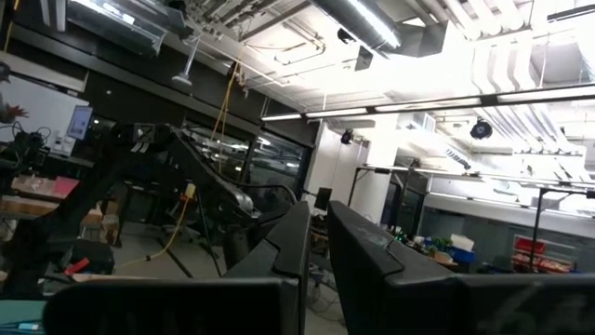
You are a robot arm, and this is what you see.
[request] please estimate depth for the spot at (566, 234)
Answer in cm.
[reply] 423.0 centimeters
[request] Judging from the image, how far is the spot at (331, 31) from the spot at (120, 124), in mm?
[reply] 3078 millimeters
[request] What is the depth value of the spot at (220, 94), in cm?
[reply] 491.2 centimeters
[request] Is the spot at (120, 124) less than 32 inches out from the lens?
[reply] yes
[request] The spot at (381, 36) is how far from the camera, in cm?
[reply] 247.3 centimeters
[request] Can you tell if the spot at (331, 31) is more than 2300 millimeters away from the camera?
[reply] yes
